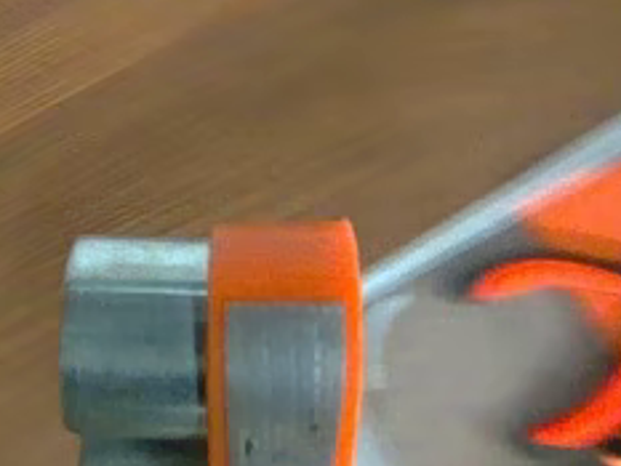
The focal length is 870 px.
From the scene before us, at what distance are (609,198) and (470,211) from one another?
0.169 ft

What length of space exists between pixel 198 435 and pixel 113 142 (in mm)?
300

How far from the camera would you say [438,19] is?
1.151 feet

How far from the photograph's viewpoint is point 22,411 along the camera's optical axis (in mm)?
359

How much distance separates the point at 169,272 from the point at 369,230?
28.2 centimetres

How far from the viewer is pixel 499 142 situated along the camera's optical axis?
35.0cm

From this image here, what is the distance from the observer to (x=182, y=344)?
68mm

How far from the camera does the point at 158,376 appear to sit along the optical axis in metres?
0.069

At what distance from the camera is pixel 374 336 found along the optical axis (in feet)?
1.147

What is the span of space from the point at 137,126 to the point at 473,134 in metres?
0.136

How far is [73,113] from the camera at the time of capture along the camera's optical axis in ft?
1.173

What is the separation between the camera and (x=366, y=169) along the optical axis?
0.352 meters

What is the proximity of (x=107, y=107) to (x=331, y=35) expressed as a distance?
0.318ft

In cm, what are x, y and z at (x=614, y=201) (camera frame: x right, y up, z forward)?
(11.4, 1.2, 34.0)

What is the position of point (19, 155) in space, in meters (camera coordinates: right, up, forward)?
(-0.124, 0.033, 0.359)

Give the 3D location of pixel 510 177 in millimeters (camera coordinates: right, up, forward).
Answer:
(78, 22, 349)

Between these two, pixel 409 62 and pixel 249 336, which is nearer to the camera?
pixel 249 336

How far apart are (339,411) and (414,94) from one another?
0.968ft

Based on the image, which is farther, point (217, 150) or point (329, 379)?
point (217, 150)

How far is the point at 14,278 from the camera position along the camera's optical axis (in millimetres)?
359

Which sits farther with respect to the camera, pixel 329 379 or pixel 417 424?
pixel 417 424
